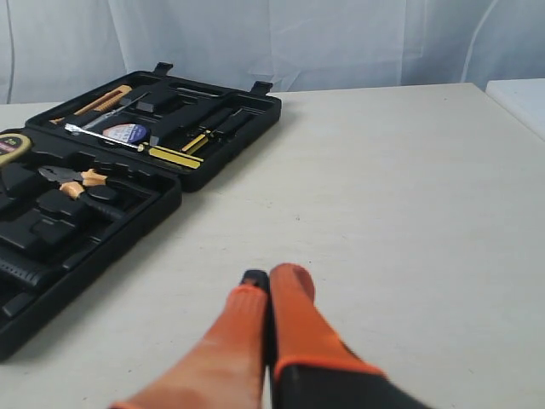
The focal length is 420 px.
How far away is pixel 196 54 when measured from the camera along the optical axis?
2.271 ft

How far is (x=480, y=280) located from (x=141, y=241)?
29.0 cm

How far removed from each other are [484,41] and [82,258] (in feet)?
2.178

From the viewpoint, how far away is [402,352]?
0.287m

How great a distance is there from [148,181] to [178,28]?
344mm

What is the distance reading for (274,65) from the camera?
0.702m

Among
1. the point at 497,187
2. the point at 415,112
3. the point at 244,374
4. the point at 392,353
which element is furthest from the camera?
the point at 415,112

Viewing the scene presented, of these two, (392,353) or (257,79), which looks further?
(257,79)

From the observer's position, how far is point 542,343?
11.34 inches

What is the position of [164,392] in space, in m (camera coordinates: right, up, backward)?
(-0.016, -0.030, -0.062)

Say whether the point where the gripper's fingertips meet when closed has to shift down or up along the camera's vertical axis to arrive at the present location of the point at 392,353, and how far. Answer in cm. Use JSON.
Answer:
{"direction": "down", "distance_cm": 8.0}

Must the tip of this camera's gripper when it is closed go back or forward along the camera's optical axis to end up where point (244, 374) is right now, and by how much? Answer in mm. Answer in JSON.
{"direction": "back", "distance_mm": 52}

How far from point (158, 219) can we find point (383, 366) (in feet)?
0.775

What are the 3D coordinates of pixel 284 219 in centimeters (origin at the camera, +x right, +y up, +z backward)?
(1.3, -3.1, -40.6)

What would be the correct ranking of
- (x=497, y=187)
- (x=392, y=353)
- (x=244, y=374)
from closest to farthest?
1. (x=244, y=374)
2. (x=392, y=353)
3. (x=497, y=187)

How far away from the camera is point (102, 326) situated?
0.313 metres

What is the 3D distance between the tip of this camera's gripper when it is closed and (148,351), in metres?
0.210

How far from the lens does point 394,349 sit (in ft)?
0.945

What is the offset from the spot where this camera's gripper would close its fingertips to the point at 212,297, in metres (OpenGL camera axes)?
(-0.046, -0.055, -0.211)

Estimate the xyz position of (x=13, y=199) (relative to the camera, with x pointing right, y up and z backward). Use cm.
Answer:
(-25.3, -1.2, -41.6)

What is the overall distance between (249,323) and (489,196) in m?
0.403

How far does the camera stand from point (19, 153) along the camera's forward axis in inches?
18.50

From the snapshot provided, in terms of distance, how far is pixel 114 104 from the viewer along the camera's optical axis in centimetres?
60.1

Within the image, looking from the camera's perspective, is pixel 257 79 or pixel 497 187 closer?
pixel 497 187

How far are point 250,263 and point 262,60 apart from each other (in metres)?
0.437

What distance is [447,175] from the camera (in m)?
0.455

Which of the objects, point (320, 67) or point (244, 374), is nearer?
point (244, 374)
